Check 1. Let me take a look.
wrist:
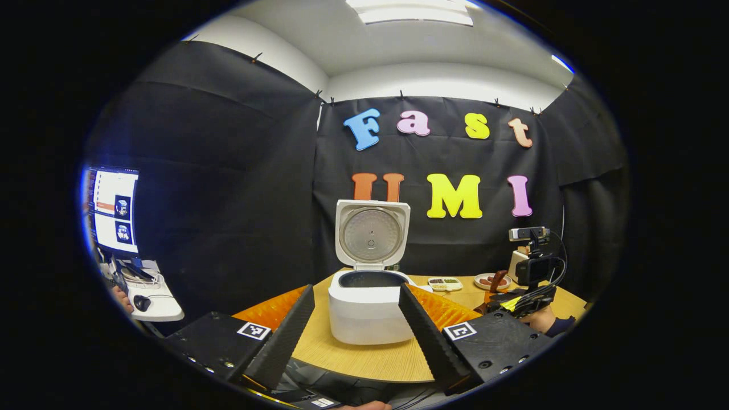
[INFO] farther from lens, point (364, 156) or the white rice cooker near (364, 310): Point (364, 156).
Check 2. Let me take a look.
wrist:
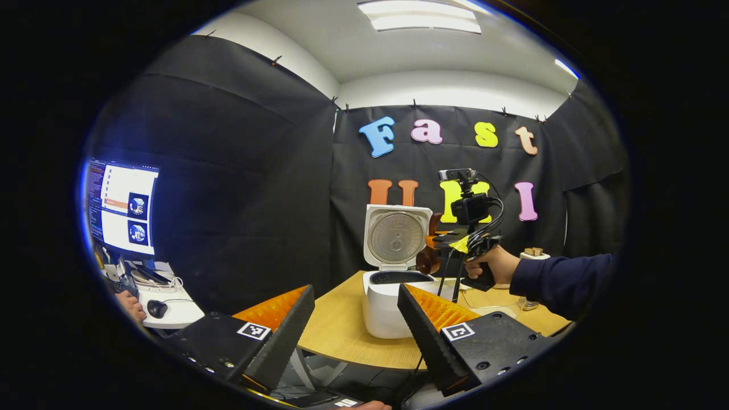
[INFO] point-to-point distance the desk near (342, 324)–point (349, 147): 47.2 in.
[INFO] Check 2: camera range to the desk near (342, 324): 16.2 in.
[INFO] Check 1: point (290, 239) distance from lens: 38.6 in.
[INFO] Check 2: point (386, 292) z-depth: 12.9 in.
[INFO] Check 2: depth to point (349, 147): 48.5 in.
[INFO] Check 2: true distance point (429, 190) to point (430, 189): 0.4 in.
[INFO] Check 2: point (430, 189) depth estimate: 42.8 in.
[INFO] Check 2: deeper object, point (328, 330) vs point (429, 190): Point (429, 190).
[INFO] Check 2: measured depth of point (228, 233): 23.9 in.
